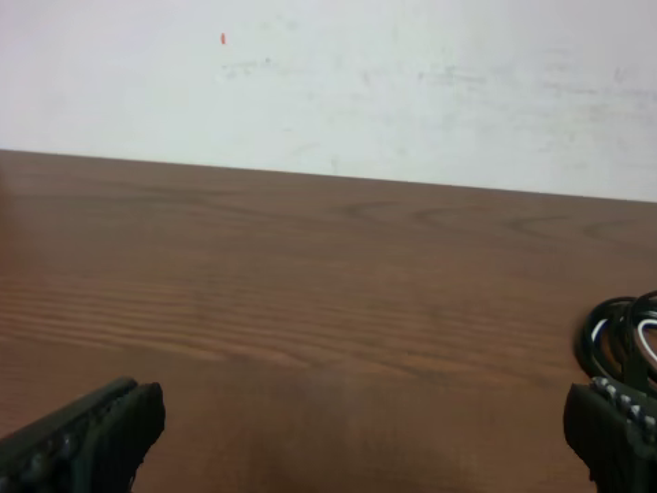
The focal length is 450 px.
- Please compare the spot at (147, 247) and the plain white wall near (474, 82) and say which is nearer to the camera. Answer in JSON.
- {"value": "spot at (147, 247)"}
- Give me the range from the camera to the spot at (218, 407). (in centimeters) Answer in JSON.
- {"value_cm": 29.4}
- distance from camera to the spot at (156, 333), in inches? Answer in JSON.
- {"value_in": 13.9}
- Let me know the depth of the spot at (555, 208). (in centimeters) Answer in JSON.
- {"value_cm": 55.5}
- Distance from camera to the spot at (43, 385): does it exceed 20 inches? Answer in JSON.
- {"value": false}
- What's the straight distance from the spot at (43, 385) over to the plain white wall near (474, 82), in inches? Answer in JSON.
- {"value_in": 20.6}
